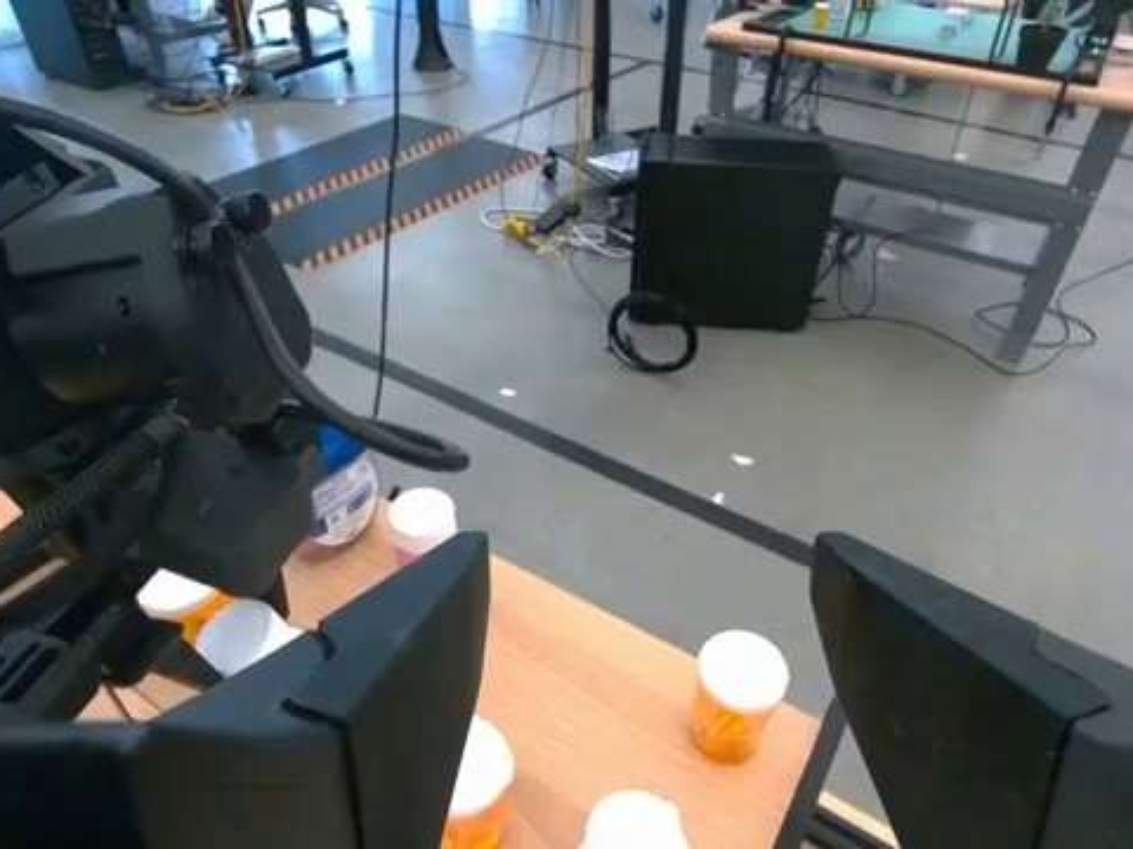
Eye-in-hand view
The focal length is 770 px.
### Counting the bottle at pixel (348, 486) and the white cap at pixel (742, 663), how many lie further left in the image than the white cap at pixel (742, 663): one or none?
one

### Suppose the bottle at pixel (348, 486) slid a tiny bit left within the picture. Would its on-screen distance from the white cap at pixel (742, 663) grow?
yes

